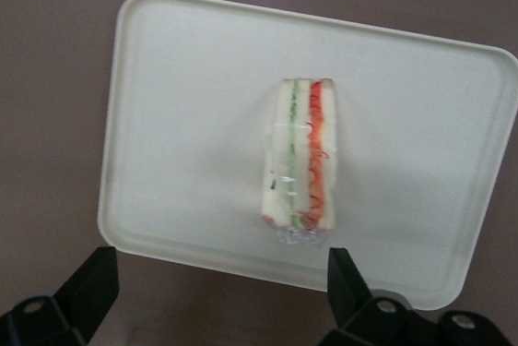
The width of the tray is 0.269 metres.
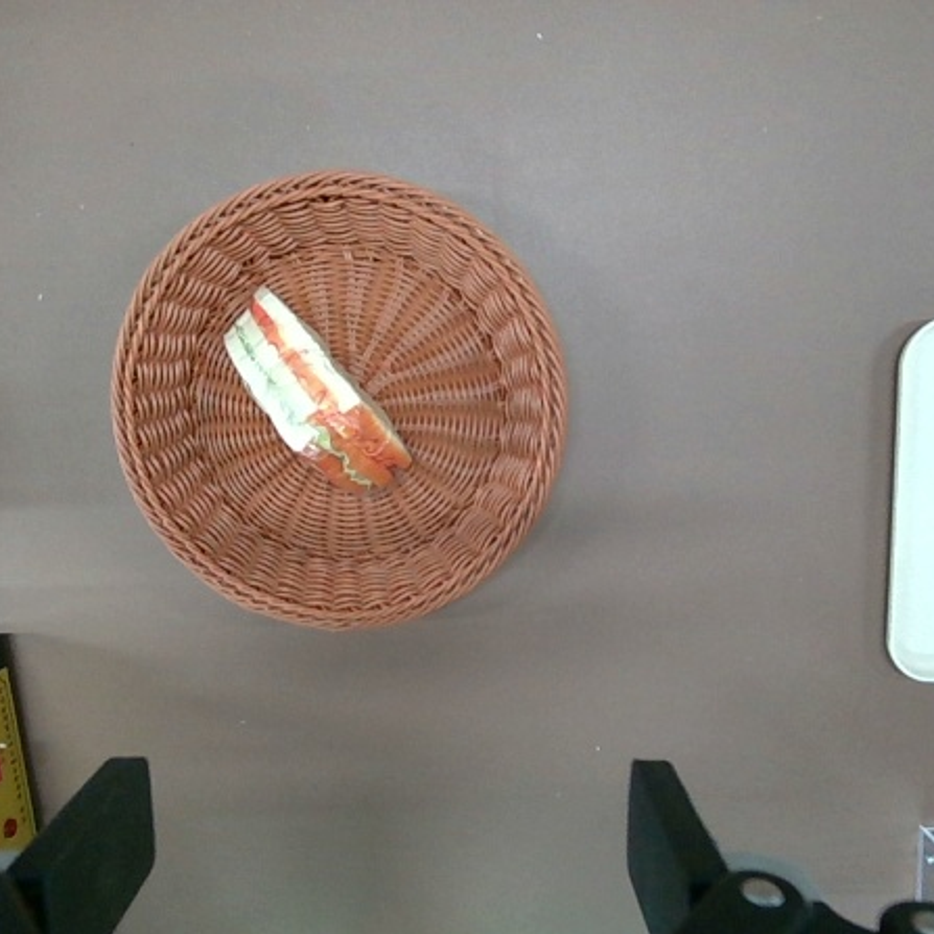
The width of the basket is 0.293 metres.
